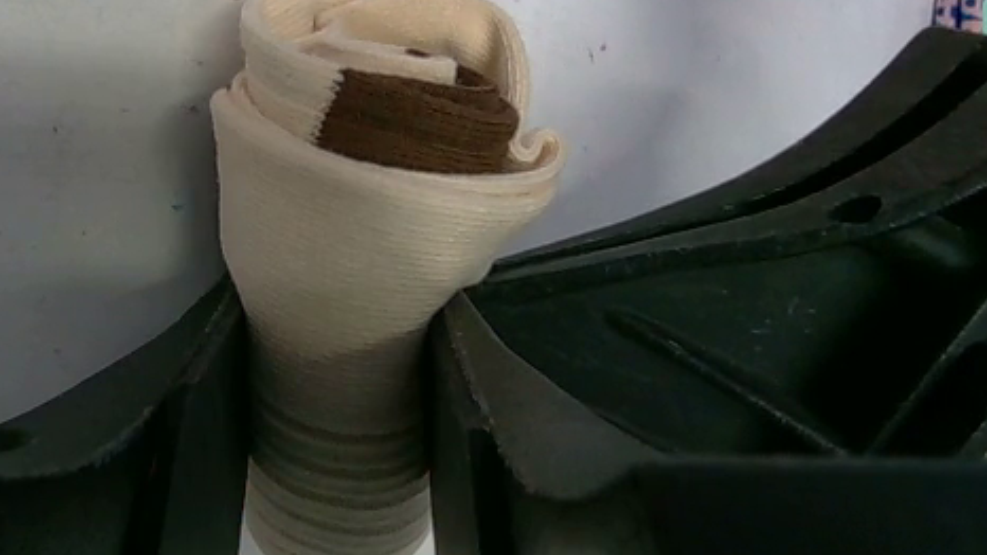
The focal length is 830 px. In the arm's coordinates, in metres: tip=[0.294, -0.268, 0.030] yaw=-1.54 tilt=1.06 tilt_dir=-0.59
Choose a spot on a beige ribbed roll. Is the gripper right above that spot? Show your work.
Beige ribbed roll: pixel (346, 251)
Going straight down, the gripper lands at: (275, 276)
Error right in the image ≈ -0.022 m, ignoring height (the point only appears right of the landing spot because of the viewpoint)
Error up in the image ≈ 0.013 m
Image right, in the arm's axes = (cos(yaw), sin(yaw)) = (cos(-1.54), sin(-1.54)) = (0.031, -1.000)
Image up, in the arm's axes = (-sin(yaw), cos(yaw)) = (1.000, 0.031)
Move = error right × image right + error up × image up = -0.022 × (0.031, -1.000) + 0.013 × (1.000, 0.031) = (0.012, 0.022) m
Goal = tip + move = (0.294, -0.268) + (0.012, 0.022) = (0.306, -0.246) m
Distance to move = √(0.012² + 0.022²) = 0.025 m
Lined up (within 0.02 m)? 0.025 ≥ 0.02, so no
